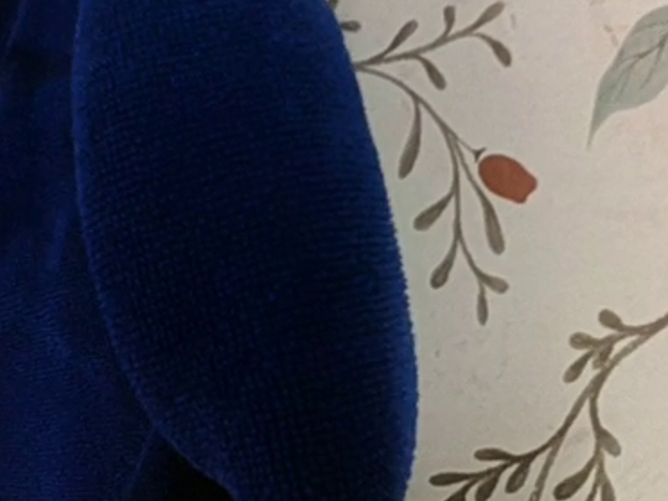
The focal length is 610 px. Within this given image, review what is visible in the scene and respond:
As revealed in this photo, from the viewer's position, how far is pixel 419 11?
10.9cm

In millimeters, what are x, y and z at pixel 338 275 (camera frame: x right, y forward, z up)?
(1, 72, -3)

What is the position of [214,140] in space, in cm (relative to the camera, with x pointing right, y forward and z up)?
(-1.4, 7.2, 1.3)

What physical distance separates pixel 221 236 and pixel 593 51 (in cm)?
7.4

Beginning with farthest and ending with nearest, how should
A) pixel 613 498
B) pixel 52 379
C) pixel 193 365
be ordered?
pixel 52 379, pixel 613 498, pixel 193 365

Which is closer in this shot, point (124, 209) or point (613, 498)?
point (124, 209)

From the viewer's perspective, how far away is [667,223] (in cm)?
9.3

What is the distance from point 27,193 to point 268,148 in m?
0.081

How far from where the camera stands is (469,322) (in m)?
0.104

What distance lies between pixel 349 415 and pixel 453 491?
0.153 ft

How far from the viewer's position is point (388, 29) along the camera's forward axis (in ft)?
0.364

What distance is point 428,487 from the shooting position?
4.12 inches

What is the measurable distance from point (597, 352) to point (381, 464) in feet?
0.156

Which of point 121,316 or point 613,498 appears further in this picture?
point 613,498

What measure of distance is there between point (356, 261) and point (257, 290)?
0.49 inches

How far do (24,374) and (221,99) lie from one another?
0.088 meters

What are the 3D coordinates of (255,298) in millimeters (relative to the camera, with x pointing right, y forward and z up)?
(-9, 70, -6)

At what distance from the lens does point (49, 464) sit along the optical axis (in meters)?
0.120

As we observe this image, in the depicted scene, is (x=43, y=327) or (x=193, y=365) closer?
(x=193, y=365)

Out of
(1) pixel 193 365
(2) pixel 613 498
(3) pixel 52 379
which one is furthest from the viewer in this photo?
(3) pixel 52 379

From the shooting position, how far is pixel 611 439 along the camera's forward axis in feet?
0.310

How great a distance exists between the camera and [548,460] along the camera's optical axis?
0.098 meters

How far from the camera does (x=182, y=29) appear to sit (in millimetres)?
74
